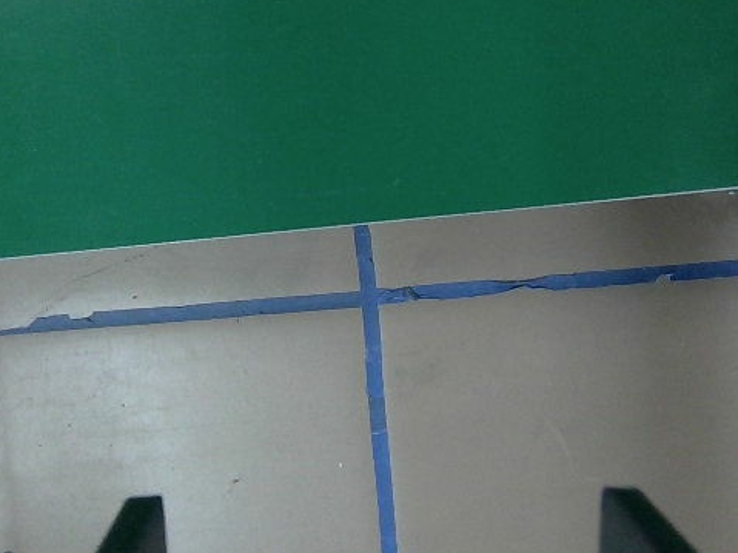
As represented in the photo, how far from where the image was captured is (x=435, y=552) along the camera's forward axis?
1.515 ft

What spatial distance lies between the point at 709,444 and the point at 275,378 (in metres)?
0.270

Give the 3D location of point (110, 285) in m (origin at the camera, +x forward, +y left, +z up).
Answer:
(0.444, 0.163, -0.006)

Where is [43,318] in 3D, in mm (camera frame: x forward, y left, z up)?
(446, 207, -27)

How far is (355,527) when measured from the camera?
1.511ft

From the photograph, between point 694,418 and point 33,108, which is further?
point 694,418

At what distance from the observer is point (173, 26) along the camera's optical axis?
363 millimetres

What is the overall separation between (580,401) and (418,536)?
0.132 meters

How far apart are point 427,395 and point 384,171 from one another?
15.5 centimetres

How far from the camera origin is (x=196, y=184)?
36.9 centimetres

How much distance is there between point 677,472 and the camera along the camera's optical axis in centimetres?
45.7

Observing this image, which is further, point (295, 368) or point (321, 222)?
point (295, 368)

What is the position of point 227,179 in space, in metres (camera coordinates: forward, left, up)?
(0.369, 0.074, 0.051)

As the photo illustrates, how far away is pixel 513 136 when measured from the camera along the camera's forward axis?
36.7 cm

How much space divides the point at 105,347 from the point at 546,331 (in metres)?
0.276

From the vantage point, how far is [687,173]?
1.206ft

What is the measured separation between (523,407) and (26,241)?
0.305 meters

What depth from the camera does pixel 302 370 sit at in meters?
0.450

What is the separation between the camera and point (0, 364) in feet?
1.473

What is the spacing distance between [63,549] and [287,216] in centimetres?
27.6

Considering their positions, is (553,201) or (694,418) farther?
(694,418)
